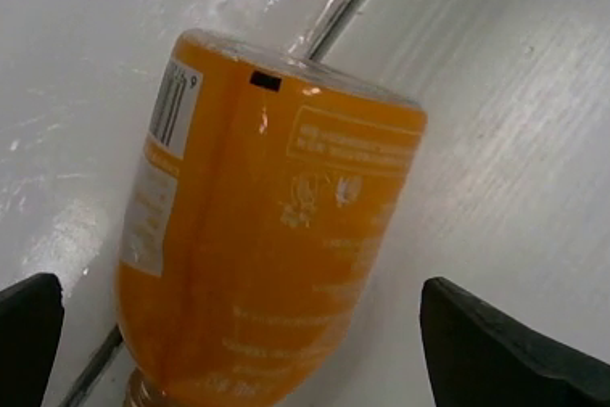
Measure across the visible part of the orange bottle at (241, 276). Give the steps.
True size ≈ 5.9 cm
Endpoints: (122, 232), (350, 317)
Size in pixels = √((350 − 122)² + (317 − 232)²) = 243 px
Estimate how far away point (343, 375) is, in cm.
19.5
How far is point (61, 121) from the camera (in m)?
0.206
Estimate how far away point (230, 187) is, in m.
0.131
